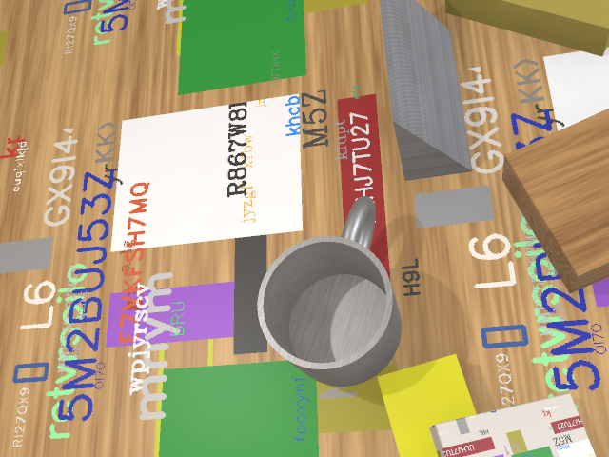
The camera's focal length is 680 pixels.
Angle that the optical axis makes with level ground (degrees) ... 64
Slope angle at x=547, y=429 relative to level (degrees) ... 22
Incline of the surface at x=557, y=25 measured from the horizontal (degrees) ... 90
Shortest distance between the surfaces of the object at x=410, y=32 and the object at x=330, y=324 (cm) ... 3.4
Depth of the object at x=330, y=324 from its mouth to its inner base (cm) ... 5.7
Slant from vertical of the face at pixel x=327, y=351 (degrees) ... 90
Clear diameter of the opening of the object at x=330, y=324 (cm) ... 6.9
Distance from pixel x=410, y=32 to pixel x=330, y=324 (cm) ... 19.3
